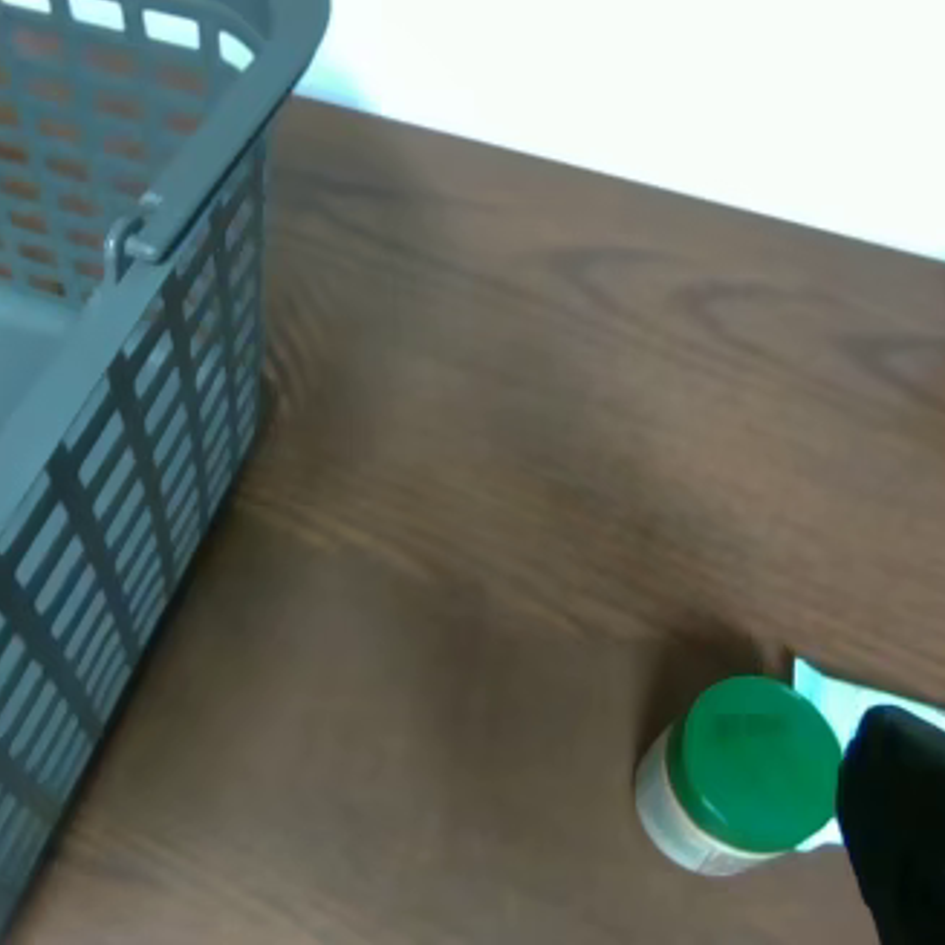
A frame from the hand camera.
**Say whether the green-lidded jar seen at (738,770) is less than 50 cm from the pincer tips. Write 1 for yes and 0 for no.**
1

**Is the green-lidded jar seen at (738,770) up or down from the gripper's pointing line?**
down

